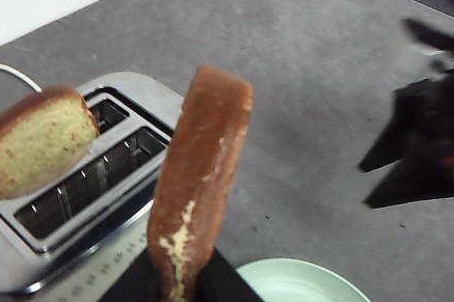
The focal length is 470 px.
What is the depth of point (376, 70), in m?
0.807
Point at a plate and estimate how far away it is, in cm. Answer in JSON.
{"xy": [310, 295], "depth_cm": 51.6}
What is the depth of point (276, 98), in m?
0.747
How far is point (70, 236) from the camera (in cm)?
35.2
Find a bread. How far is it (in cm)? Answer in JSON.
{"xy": [39, 138], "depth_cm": 39.1}
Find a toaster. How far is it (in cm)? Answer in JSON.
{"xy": [30, 261], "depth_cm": 33.7}
